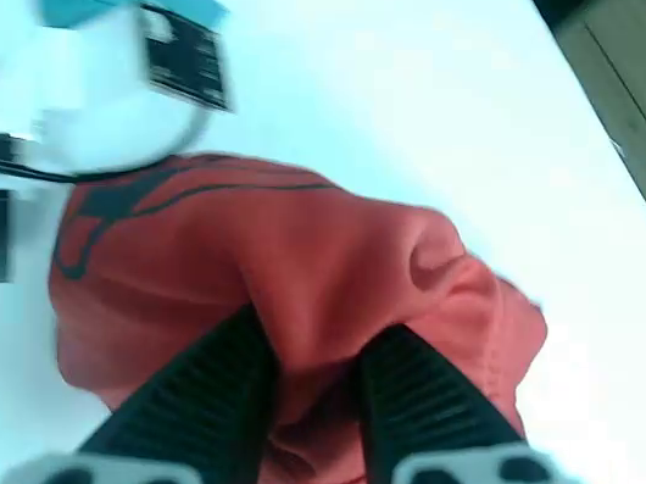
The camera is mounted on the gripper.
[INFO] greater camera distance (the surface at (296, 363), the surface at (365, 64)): surface at (365, 64)
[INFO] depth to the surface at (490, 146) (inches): 15.7
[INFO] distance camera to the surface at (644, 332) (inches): 16.0
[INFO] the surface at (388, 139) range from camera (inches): 14.8
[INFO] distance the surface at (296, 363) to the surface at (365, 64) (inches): 12.1
